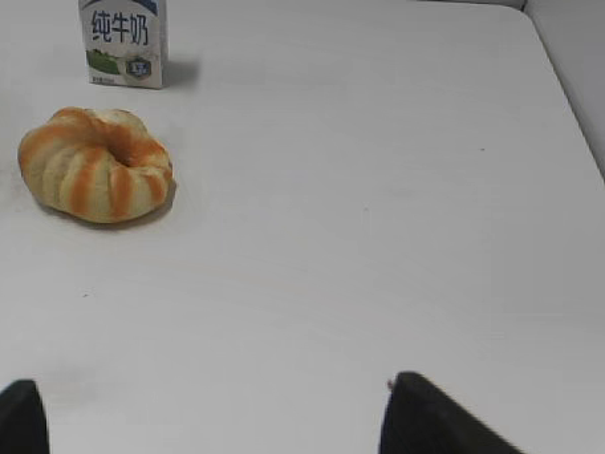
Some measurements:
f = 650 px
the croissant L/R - Left.
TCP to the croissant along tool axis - 12.0 in.
